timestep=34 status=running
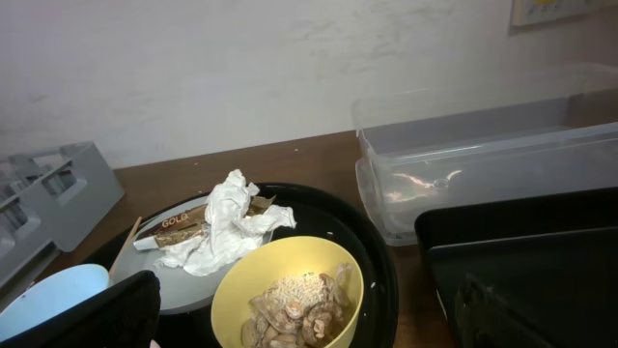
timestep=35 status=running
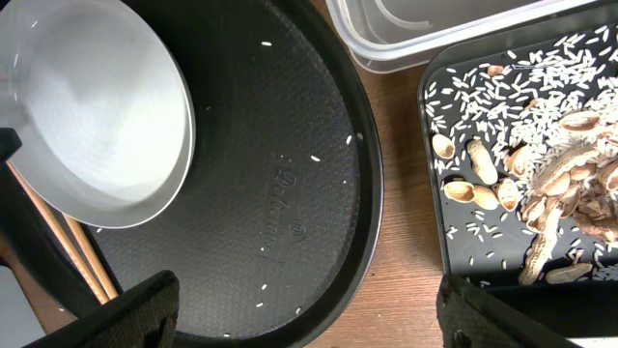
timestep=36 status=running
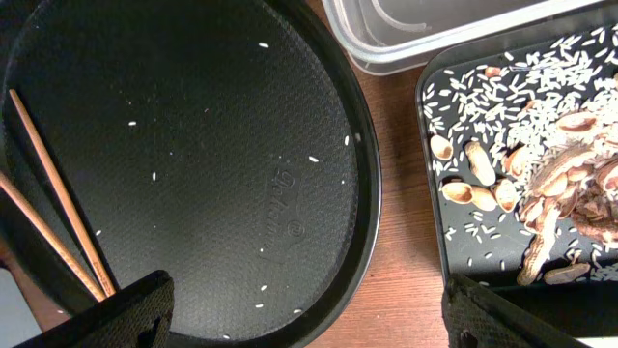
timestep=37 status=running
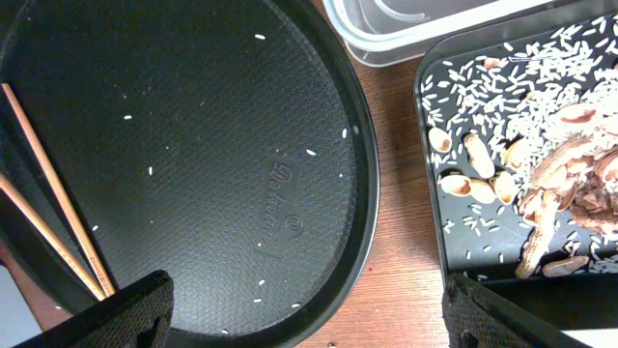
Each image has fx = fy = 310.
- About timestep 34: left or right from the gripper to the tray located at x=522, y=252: right
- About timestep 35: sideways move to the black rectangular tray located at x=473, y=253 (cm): 12.2 to the right
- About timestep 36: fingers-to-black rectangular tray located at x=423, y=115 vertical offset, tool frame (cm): 1.9 up
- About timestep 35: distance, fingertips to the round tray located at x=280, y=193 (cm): 15.5
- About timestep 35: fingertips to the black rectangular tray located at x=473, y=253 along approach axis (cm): 11.3
